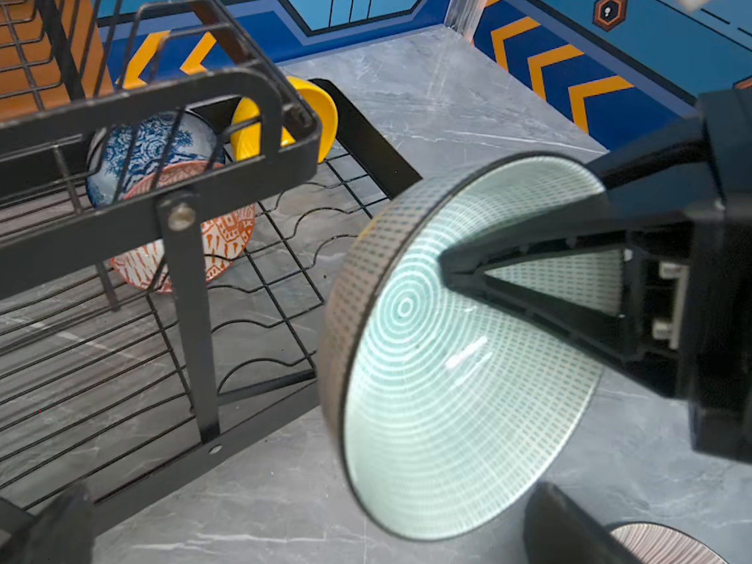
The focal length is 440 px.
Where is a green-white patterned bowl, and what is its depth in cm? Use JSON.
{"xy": [453, 393], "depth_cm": 17.2}
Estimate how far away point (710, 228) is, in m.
0.107
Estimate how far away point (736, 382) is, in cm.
11.8
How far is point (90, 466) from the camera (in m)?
0.307
